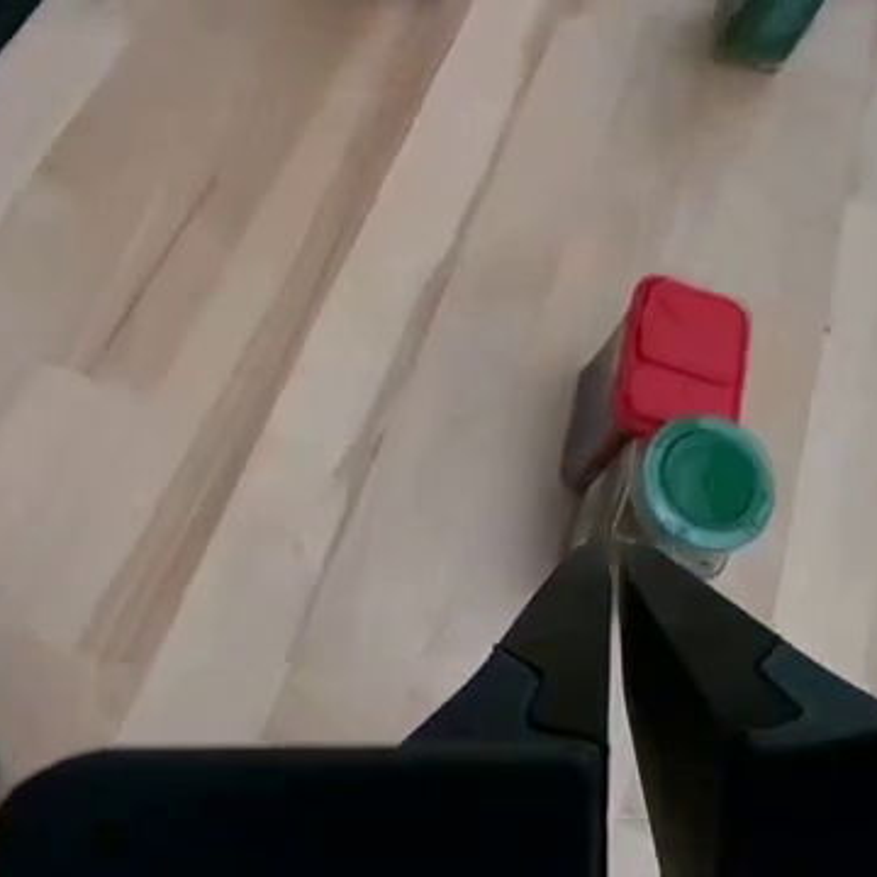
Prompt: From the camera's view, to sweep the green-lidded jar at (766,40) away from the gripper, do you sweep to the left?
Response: no

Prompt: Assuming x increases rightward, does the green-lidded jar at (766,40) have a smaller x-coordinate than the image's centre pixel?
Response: no

